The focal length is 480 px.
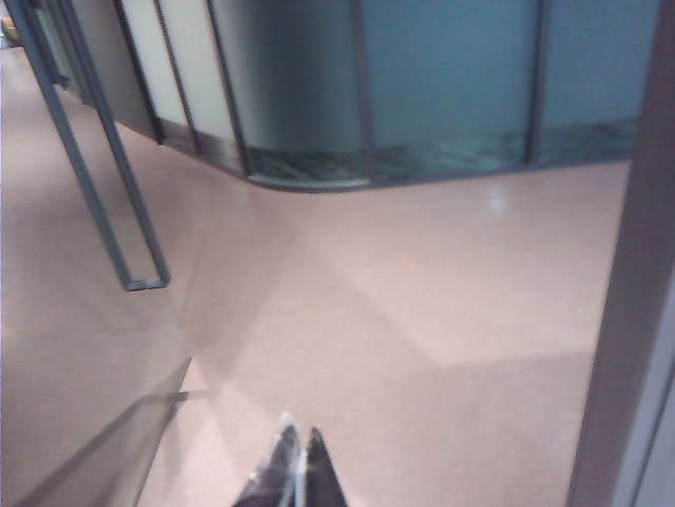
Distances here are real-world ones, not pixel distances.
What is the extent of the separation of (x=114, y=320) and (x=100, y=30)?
2.810 metres

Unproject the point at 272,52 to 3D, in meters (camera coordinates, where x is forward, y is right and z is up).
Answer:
(2.530, -0.388, 1.065)

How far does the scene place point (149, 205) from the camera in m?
2.932

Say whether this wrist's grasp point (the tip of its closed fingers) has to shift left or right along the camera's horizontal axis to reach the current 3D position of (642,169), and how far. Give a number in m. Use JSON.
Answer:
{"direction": "right", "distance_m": 0.278}

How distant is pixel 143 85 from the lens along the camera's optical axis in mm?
3492

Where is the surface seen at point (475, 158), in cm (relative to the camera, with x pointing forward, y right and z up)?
(277.6, 74.5, 55.4)

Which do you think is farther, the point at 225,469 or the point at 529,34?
the point at 529,34

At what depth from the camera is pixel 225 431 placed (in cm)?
142.3

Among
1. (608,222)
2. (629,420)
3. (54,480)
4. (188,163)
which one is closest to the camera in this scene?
(629,420)

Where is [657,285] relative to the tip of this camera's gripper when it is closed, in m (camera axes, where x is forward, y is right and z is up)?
(0.346, 0.294, 0.010)

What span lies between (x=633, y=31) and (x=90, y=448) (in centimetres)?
292.0

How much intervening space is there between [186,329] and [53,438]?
2.072ft

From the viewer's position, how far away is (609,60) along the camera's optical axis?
98.18 inches

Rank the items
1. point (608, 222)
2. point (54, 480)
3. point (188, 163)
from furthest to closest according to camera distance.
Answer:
point (188, 163), point (608, 222), point (54, 480)

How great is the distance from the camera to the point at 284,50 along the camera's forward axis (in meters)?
2.507

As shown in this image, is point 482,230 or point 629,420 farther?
point 482,230

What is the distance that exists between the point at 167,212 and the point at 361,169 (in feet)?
3.823

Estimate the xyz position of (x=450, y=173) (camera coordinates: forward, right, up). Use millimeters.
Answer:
(2824, 616, 478)

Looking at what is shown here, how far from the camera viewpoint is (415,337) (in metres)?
1.671

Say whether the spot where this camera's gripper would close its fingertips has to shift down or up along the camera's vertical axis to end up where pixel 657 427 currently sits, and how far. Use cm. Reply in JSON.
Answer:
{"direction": "down", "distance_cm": 14.4}

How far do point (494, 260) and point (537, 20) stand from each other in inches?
50.92

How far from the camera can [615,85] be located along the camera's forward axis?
2555 millimetres

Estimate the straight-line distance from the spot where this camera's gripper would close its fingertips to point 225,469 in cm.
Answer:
137.2

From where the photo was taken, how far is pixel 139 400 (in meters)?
1.433

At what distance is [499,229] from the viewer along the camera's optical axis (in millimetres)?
2236

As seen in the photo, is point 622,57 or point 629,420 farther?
point 622,57

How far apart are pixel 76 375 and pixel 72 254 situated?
1.813 feet
